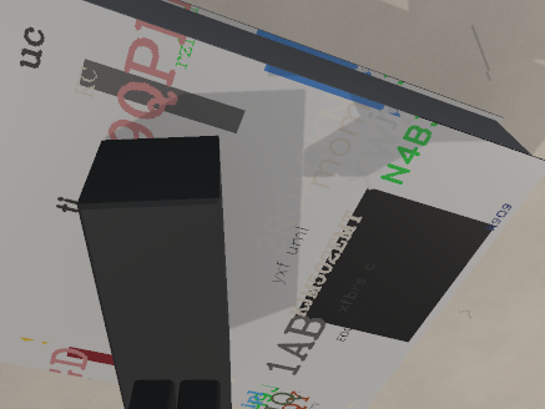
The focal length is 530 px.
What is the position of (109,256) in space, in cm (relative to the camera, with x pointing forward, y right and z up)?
(11.7, -3.6, -1.1)

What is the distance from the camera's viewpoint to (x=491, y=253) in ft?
0.69

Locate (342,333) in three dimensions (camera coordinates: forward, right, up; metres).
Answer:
(0.182, 0.023, -0.044)

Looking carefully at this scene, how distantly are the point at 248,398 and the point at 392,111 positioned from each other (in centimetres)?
11.9

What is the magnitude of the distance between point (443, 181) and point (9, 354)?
0.15 m

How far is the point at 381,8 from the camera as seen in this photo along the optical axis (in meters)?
0.15

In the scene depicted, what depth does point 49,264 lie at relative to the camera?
155mm

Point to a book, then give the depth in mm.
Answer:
(66, 75), 125 mm

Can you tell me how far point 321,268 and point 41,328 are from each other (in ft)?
0.30

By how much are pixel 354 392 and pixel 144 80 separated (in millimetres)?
138

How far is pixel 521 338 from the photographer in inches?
9.41

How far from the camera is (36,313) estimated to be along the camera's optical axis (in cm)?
16.6

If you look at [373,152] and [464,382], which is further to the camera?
[464,382]

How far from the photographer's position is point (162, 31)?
0.398 feet

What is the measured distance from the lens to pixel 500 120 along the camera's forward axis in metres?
0.18

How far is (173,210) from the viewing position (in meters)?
0.11

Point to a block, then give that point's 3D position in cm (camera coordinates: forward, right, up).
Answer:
(160, 259), at (11.8, -2.5, -1.2)
